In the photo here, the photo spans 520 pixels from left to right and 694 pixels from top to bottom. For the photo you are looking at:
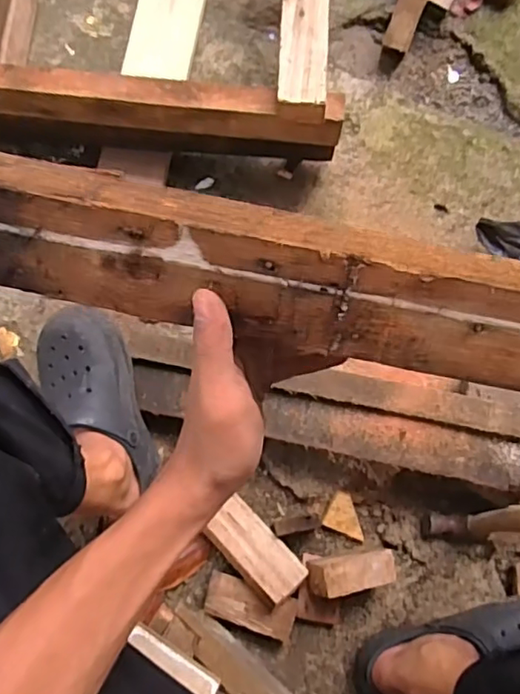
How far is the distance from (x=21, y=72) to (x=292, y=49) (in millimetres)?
355

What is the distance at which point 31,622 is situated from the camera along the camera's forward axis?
0.312 meters

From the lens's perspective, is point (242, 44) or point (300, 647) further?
point (242, 44)

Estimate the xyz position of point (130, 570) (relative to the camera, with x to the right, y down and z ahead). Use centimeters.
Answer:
(-7.1, 12.3, 32.0)

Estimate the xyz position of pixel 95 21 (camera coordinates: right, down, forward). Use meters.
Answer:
(-0.259, -0.512, 0.953)

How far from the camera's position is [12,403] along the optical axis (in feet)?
1.719

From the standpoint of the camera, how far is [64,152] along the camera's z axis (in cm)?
90.7

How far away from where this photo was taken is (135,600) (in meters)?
0.324

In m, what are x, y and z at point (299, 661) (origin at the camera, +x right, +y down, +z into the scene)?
(0.052, 0.410, 0.756)

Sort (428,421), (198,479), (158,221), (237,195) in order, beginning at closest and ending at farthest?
(158,221), (198,479), (428,421), (237,195)

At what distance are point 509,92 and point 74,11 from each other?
0.700 metres

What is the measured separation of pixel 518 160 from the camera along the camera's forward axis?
0.920 metres

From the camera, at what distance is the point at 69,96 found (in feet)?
2.543

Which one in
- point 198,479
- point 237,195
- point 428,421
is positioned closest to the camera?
point 198,479

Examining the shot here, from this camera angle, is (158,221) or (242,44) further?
(242,44)

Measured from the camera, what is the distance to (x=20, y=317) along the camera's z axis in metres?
0.840

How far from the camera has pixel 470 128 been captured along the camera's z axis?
0.925 meters

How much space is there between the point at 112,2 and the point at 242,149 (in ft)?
1.134

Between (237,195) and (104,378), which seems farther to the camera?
(237,195)

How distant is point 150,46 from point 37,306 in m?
0.437

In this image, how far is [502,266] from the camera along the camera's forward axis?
30.7 cm

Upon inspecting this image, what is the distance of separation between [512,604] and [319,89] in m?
0.674

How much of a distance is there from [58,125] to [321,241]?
71.6 centimetres
